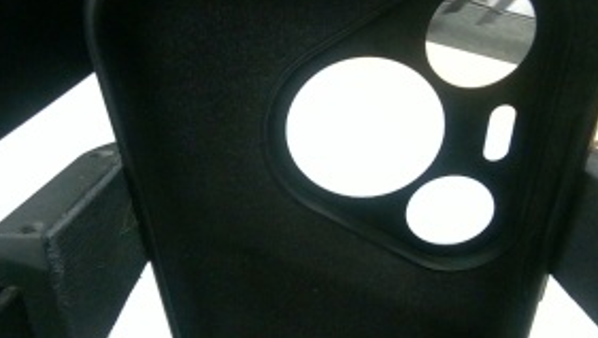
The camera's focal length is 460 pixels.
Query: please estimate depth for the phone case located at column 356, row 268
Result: 3.5 in
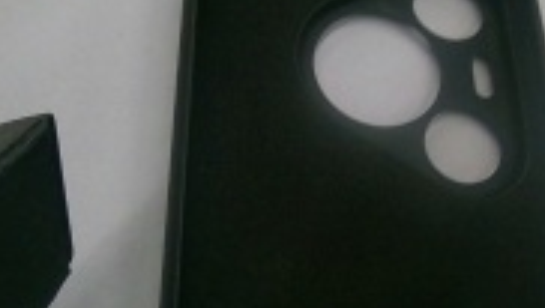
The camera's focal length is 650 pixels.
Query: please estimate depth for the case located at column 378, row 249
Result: 5.0 in
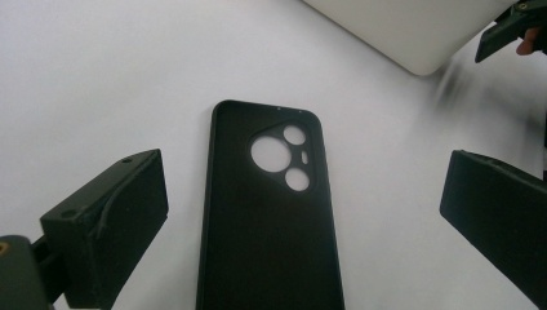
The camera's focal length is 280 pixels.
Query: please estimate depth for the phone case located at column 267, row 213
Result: 6.8 in
